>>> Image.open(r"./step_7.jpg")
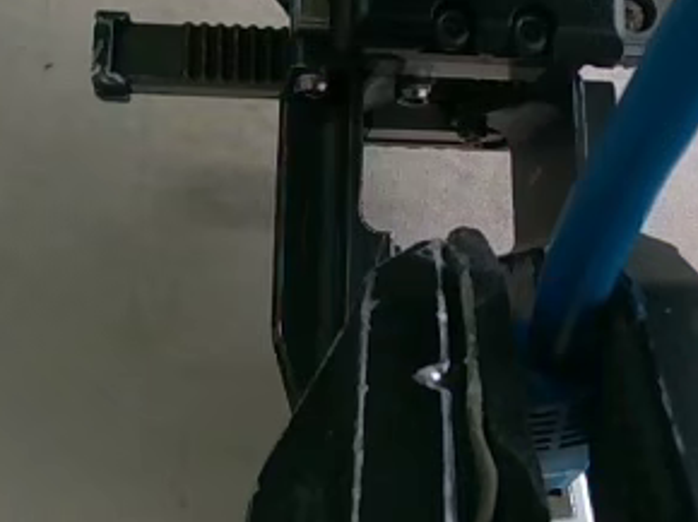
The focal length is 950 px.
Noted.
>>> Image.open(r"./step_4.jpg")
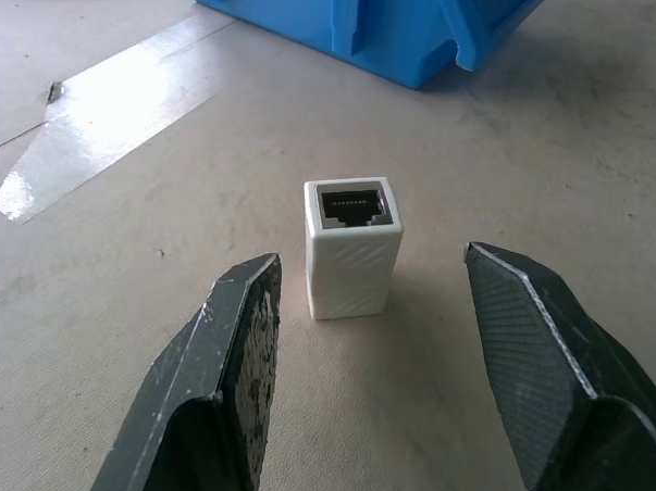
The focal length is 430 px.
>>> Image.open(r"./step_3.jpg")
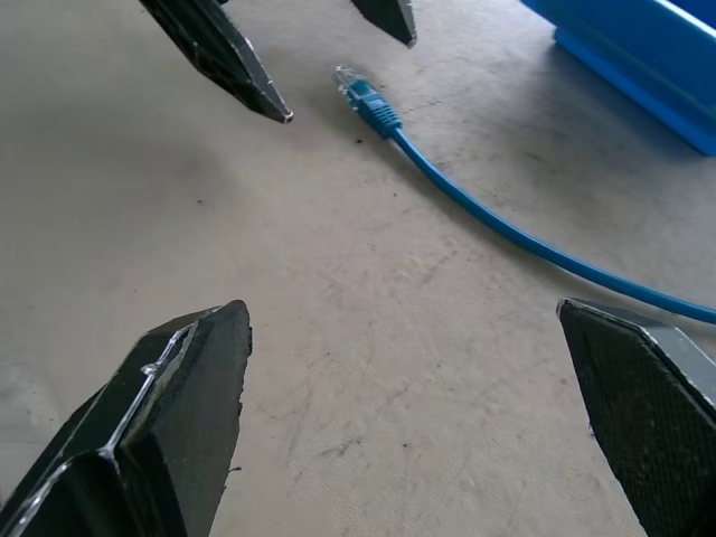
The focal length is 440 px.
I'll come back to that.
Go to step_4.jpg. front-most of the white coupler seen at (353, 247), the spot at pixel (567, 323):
The spot at pixel (567, 323)
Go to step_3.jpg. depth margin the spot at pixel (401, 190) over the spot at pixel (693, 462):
120mm
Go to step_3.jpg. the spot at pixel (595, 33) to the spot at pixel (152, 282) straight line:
208mm
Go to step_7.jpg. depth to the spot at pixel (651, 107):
61mm
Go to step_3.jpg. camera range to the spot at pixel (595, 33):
188mm
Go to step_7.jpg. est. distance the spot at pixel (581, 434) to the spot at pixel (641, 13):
79mm
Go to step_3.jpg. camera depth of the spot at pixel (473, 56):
230mm
